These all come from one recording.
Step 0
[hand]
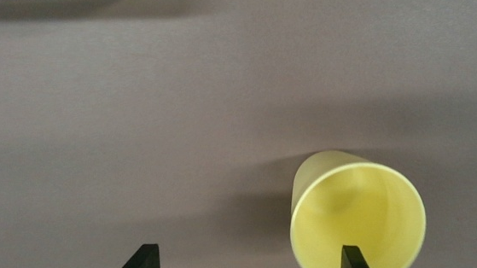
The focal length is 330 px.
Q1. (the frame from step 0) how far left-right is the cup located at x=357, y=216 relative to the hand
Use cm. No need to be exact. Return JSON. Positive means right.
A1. {"right_cm": 8}

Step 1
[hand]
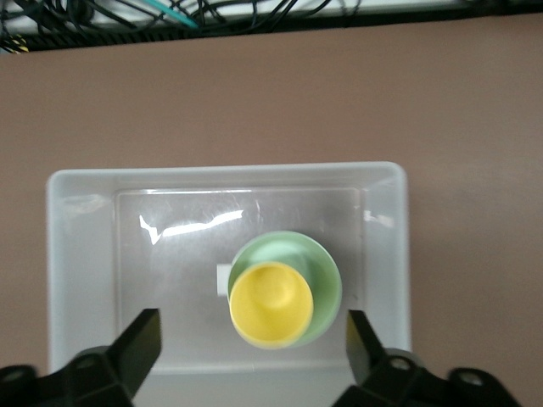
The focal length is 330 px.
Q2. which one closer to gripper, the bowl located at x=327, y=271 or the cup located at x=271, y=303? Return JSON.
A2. {"answer": "cup"}

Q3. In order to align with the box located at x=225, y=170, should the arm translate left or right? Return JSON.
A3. {"answer": "left"}

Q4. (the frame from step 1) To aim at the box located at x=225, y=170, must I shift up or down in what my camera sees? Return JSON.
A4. {"answer": "up"}

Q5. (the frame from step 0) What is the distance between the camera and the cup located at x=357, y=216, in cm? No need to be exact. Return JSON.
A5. {"answer_cm": 25}

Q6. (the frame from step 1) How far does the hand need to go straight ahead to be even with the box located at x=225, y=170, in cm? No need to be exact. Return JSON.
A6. {"answer_cm": 14}

